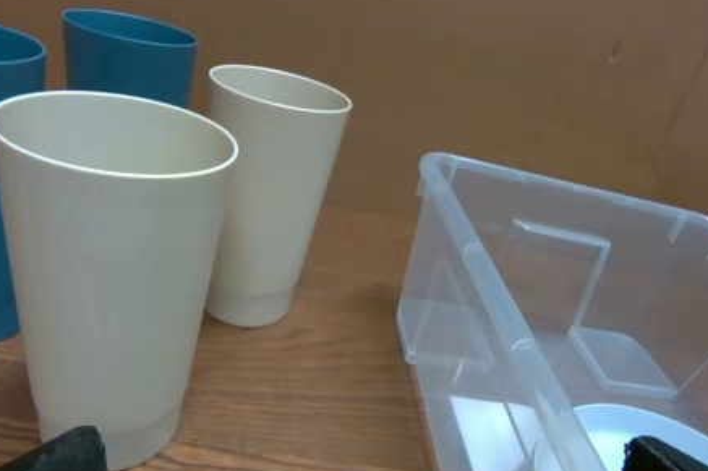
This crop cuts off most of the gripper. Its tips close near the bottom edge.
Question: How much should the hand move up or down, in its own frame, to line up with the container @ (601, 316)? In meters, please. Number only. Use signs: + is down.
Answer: 0.182

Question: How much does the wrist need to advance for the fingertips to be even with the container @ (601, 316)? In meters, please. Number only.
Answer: 0.347

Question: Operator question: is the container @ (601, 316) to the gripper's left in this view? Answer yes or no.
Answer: No.

